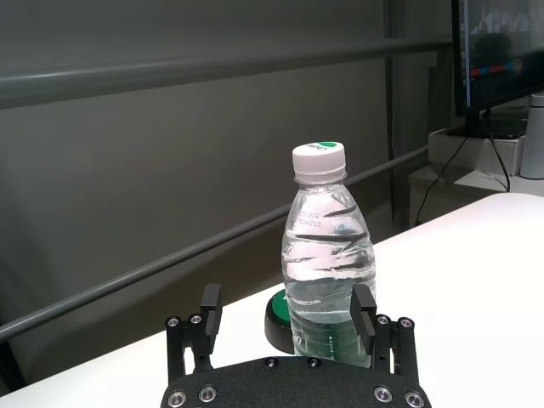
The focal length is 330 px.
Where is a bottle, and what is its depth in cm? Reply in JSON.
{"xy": [327, 251], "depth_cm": 19.4}
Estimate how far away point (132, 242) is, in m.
0.78
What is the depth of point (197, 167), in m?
0.83
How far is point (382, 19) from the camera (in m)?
1.18
